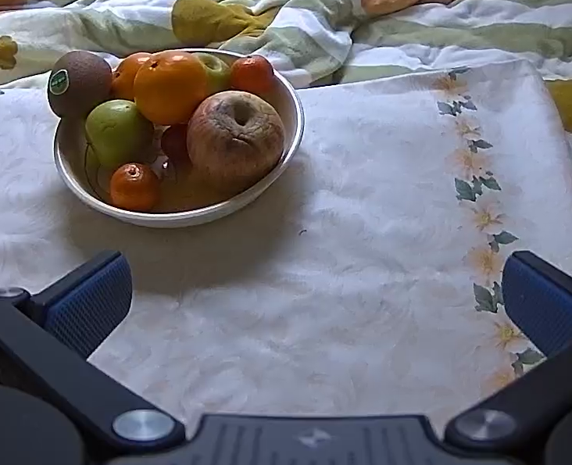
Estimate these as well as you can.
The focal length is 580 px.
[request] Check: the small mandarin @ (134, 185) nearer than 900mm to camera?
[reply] Yes
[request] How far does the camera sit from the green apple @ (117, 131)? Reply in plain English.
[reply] Measured from the camera, the green apple @ (117, 131) is 16.2in away.
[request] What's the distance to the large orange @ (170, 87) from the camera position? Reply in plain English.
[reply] Relative to the camera, the large orange @ (170, 87) sits at a depth of 15.6in.
